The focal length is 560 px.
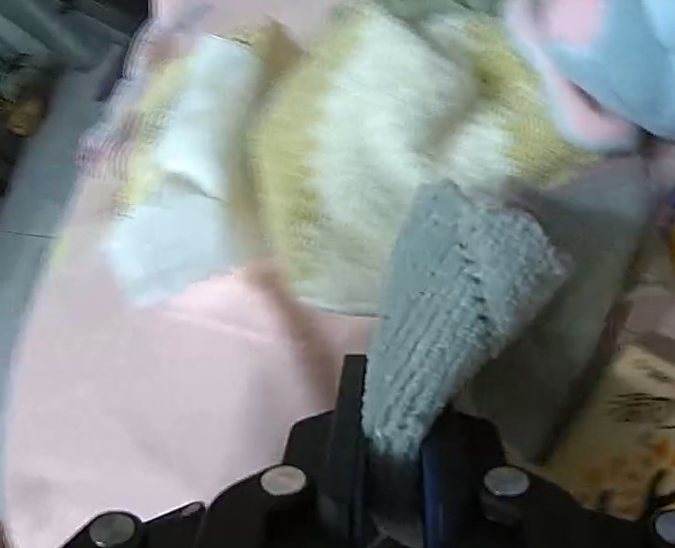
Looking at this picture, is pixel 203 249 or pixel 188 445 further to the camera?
pixel 188 445

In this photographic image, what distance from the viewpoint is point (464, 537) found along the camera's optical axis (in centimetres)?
7.1

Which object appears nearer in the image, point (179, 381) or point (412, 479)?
point (412, 479)

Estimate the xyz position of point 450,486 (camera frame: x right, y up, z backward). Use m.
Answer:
(0.017, -0.033, -0.081)

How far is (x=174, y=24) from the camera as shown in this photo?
444 millimetres

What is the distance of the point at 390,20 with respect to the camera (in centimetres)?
16.8

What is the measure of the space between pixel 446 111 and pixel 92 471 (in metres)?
0.254

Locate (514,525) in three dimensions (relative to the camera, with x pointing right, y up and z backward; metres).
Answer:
(0.024, -0.037, -0.072)

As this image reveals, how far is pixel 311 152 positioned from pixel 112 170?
262 millimetres

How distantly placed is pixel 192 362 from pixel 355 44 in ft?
0.532

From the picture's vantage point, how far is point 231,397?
233mm

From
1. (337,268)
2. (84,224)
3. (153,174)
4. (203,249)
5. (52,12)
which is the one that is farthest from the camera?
(52,12)

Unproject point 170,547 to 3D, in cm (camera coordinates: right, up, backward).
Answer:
(-2.6, -4.1, -7.3)

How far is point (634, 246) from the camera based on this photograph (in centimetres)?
15.3

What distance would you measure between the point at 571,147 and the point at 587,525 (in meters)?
0.125

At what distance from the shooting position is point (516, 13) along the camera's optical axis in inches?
6.34

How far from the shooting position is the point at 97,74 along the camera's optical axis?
182.1cm

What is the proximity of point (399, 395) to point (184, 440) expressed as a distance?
6.78 inches

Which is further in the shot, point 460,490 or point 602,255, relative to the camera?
point 602,255

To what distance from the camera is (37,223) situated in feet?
5.285

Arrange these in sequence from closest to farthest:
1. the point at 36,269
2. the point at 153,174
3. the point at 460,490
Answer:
the point at 460,490 < the point at 153,174 < the point at 36,269

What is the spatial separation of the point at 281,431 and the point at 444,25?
0.529ft

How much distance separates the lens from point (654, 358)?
128 millimetres
